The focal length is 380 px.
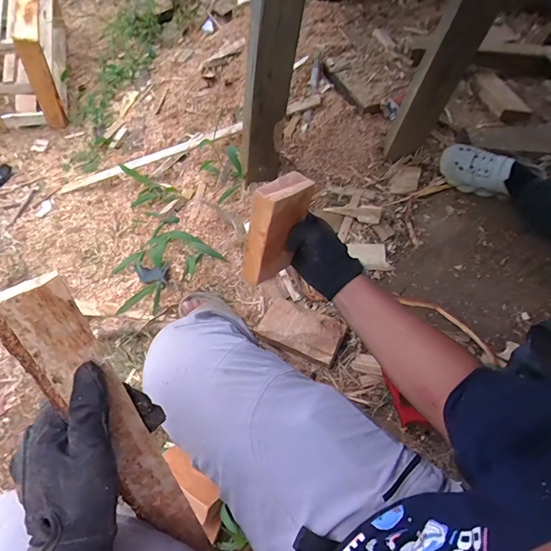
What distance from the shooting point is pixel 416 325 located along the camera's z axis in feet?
1.666

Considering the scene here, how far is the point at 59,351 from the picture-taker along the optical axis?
0.278m

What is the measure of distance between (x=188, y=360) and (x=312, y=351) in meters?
0.504

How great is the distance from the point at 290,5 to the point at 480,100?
894 mm

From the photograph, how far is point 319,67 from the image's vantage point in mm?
1240

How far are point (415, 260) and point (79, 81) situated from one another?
1.940m

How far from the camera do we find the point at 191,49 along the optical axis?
1.843m

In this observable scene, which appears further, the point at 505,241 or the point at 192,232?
the point at 192,232

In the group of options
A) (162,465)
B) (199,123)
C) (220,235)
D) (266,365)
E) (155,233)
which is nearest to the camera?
(162,465)

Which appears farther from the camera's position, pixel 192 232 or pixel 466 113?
pixel 466 113

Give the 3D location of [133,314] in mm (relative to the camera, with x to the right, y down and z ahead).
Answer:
(-400, 110, 1065)

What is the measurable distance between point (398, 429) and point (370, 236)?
52.1 cm

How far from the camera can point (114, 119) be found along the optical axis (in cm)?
168.6

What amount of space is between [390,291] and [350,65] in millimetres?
790

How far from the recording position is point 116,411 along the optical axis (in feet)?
1.106

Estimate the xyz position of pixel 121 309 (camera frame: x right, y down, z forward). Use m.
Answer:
(-0.440, 0.096, 1.077)

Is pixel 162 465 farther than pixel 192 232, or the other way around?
pixel 192 232

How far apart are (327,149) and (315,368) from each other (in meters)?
0.665

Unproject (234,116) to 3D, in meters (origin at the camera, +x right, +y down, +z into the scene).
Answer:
(-0.157, -0.611, 1.452)

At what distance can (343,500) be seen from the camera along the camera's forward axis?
16.44 inches

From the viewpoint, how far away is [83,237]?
1310 mm

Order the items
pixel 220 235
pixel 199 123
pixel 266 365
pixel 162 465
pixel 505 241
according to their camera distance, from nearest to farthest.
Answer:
pixel 162 465 < pixel 266 365 < pixel 505 241 < pixel 220 235 < pixel 199 123

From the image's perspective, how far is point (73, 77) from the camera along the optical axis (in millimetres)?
2004
